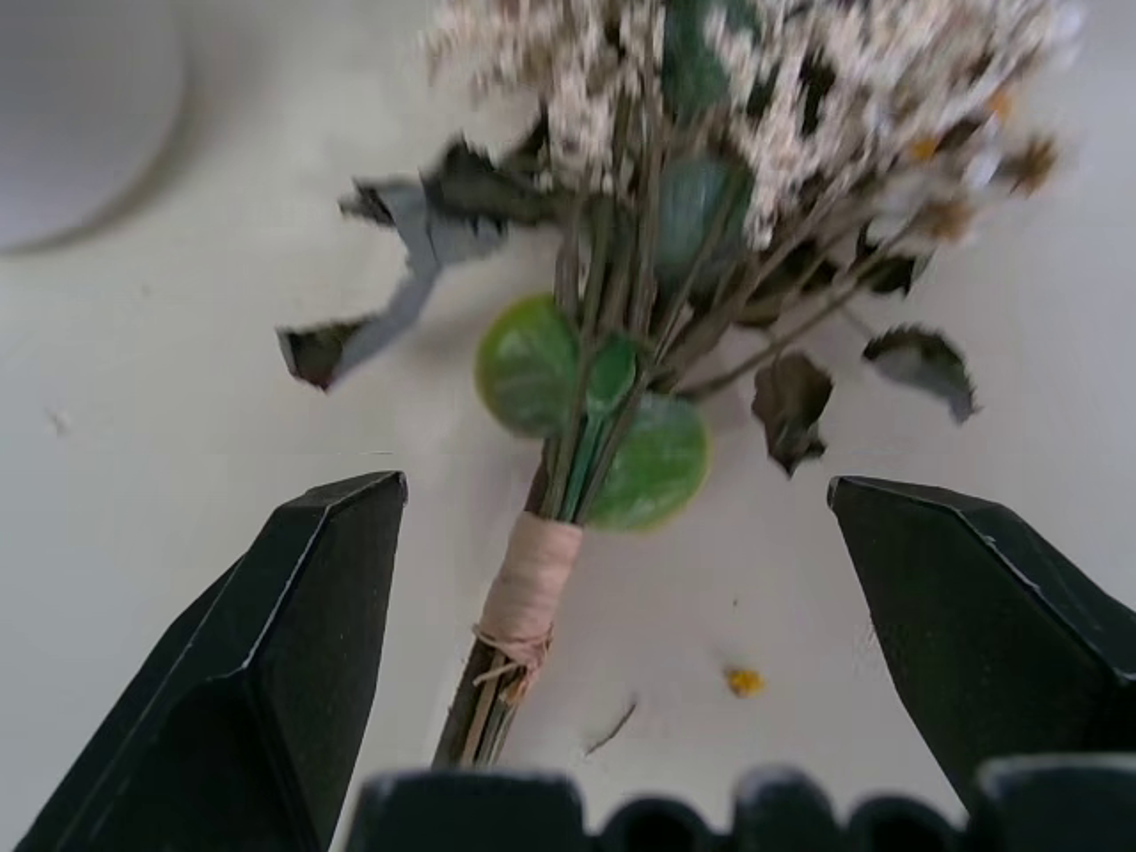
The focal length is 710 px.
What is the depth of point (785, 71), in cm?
12.8
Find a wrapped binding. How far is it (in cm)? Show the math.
Position in the image: (524, 595)
Opposite edges: (501, 675), (549, 520)
Apparent size = sqrt((549 - 501)^2 + (675 - 520)^2) = 162 px
True size ≈ 3.0 cm
Distance = focal length * true size / apparent size = 710 * 3.0 / 162 = 13.1 cm
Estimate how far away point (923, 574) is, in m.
0.081
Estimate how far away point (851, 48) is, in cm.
13.0
